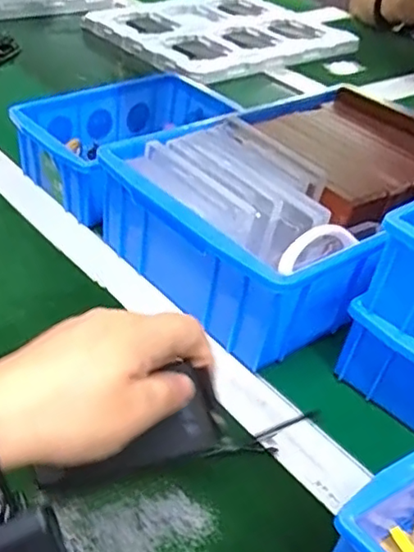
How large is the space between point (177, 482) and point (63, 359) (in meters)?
0.13

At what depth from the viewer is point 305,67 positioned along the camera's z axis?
947 mm

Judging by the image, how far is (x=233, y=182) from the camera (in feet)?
1.51

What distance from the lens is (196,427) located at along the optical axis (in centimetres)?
29.2

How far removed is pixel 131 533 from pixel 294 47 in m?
0.81

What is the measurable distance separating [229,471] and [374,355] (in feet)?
0.41

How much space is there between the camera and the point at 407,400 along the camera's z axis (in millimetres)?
396

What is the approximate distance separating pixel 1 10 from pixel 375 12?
584 mm

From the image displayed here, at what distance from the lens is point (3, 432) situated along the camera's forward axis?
21.1 cm

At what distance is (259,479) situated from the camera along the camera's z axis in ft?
1.10

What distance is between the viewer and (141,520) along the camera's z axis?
0.30 meters

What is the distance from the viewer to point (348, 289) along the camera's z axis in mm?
427

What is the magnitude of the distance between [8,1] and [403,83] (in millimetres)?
621

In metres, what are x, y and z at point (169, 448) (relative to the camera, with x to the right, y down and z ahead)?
(-0.019, 0.089, 0.291)

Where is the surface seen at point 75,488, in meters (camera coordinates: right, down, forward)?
(-0.072, 0.117, 0.301)

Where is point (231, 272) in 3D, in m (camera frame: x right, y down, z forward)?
(0.014, 0.001, 0.395)

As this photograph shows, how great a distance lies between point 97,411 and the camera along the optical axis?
223 millimetres
